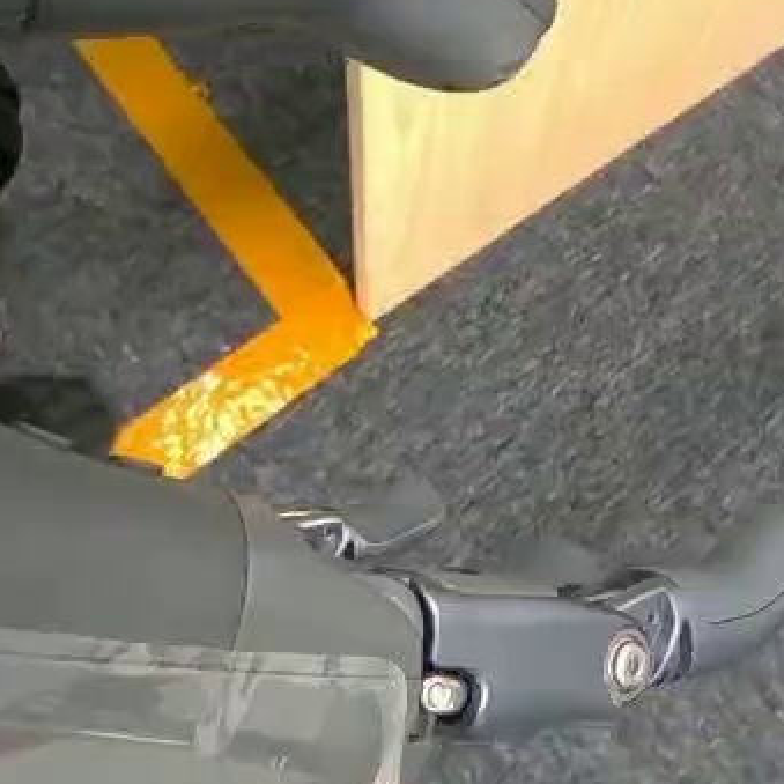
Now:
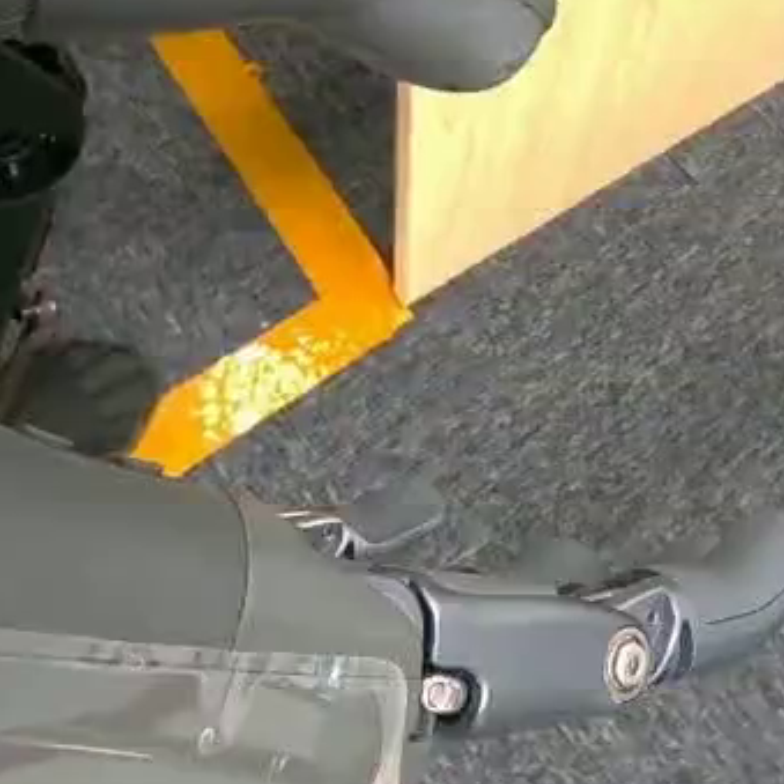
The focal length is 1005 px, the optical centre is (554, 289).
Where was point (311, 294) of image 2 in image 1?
[271, 316]
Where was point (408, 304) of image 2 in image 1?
[372, 319]
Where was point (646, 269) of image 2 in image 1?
[613, 271]
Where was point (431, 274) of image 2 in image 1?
[394, 287]
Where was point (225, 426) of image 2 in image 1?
[189, 456]
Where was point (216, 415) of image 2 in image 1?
[178, 445]
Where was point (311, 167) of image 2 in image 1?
[265, 187]
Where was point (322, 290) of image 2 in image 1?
[283, 310]
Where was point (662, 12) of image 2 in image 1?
[615, 4]
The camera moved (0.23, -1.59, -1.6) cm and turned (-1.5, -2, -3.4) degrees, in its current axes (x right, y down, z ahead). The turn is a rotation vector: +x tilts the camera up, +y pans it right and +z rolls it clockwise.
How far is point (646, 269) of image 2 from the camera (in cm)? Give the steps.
Same point in image 1: (613, 271)
Lens distortion: small
Without the rotation = (613, 271) rotated by (1.5, 2, 3.4) degrees = (650, 249)
Parallax in y = 249 - 269 = -20 px
Pixels from centre = 249 - 289 = -40 px
Depth = (focal length * move down - pixels from centre * move ahead) / parallax = (1005 * (-1.59) - (-40) * (-1.6)) / (-20) = (-1597.95 - 64) / (-20) = -1661.95 / (-20) = 83.1 cm
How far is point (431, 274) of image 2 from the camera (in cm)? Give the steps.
Same point in image 1: (394, 287)
Lens distortion: small
Without the rotation = (394, 287) rotated by (1.5, 2, 3.4) degrees = (431, 252)
Parallax in y = 252 - 274 = -22 px
Pixels from centre = 252 - 289 = -37 px
Depth = (focal length * move down - pixels from centre * move ahead) / parallax = (1005 * (-1.59) - (-37) * (-1.6)) / (-22) = (-1597.95 - 59.2) / (-22) = -1657.15 / (-22) = 75.3 cm
